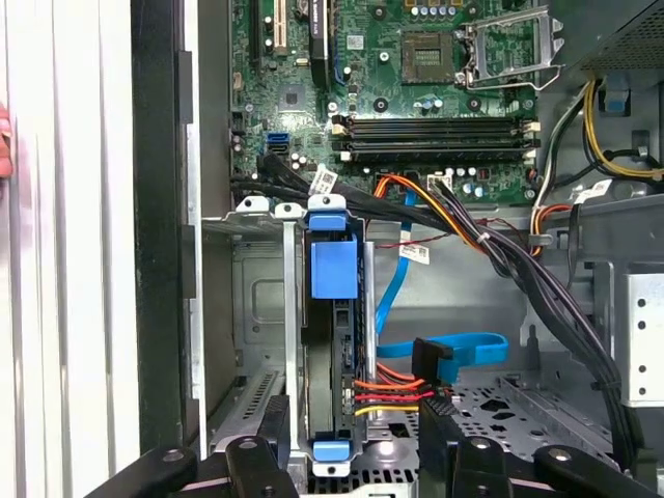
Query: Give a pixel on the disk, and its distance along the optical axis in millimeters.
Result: (334, 343), 195 millimetres
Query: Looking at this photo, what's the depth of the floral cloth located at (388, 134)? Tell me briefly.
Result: I can't see the floral cloth here.
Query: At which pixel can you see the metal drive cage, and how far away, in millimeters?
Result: (260, 312), 342 millimetres
